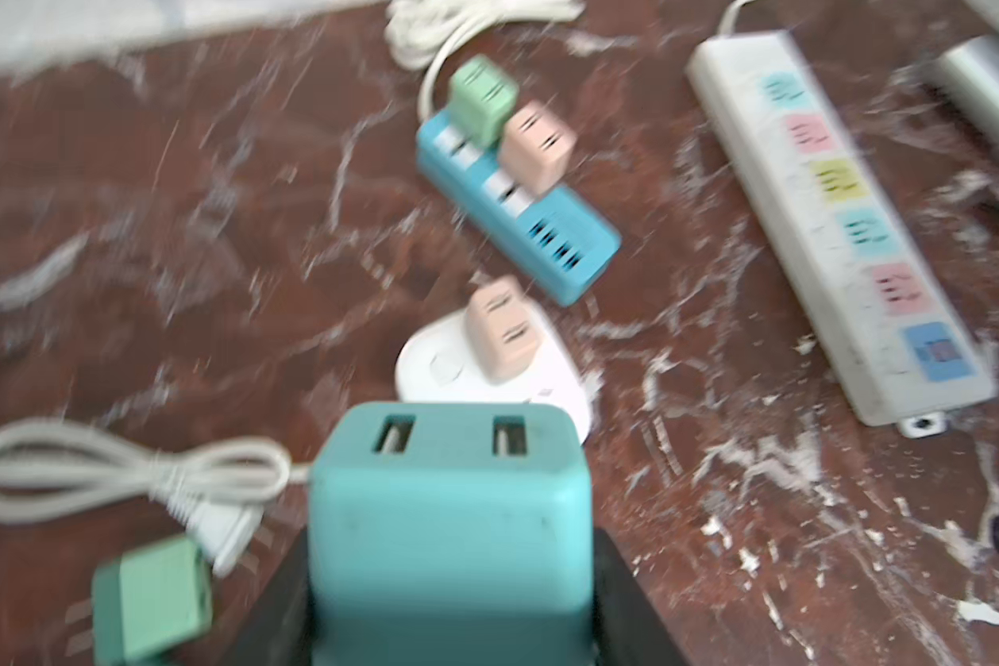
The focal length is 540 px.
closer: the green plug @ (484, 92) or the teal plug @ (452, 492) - the teal plug
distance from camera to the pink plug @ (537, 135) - 337 millimeters
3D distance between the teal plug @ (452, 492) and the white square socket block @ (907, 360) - 390 millimeters
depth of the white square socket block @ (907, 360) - 338 millimeters
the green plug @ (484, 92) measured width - 45 millimeters
